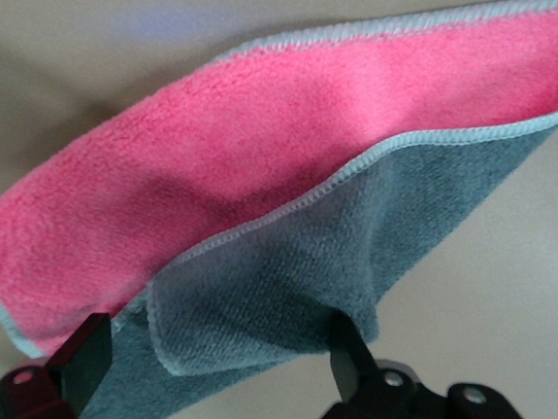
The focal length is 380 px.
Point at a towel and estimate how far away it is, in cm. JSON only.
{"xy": [261, 197], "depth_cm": 14.6}
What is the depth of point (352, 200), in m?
0.137
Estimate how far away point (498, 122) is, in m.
0.157
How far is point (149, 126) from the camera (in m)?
0.118
